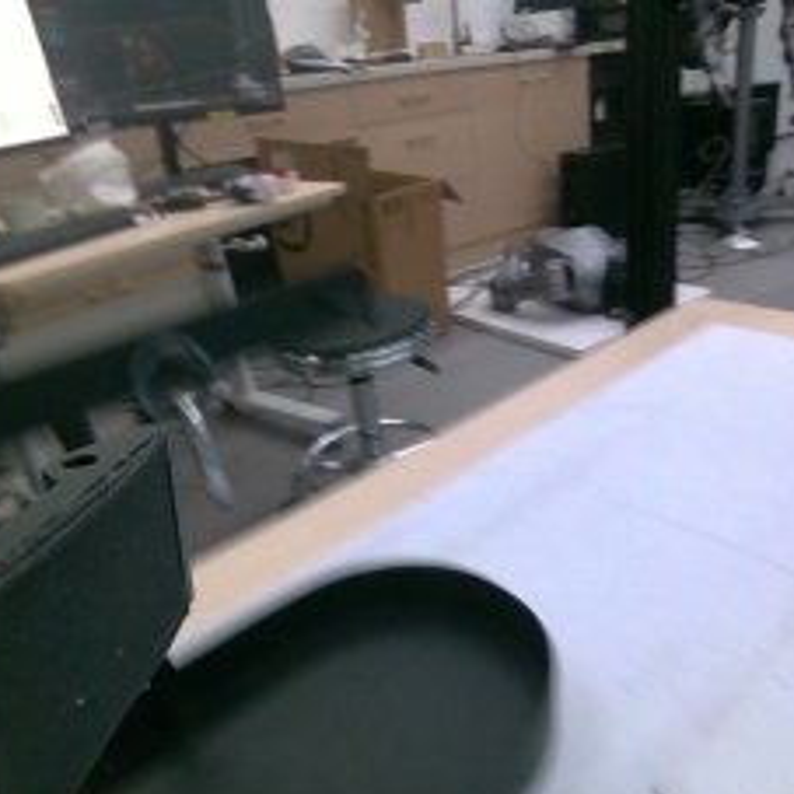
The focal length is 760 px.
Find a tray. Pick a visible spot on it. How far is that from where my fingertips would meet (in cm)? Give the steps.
Where the fingertips would meet: at (537, 470), depth ≈ 11.4 cm
Tray: at (362, 711), depth ≈ 35.4 cm
Forward = object depth − fingertip depth = 35.4 − 11.4 = 24.0 cm
Right of the fingertips ≈ -6.1 cm
Down from the fingertips ≈ 12.9 cm
Distance = √(forward² + right² + down²) = √(24.0² + (-6.1)² + 12.9²) = 27.9 cm
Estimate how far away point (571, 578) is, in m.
0.43
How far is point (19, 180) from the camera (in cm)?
173.5
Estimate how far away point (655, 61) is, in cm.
157.5
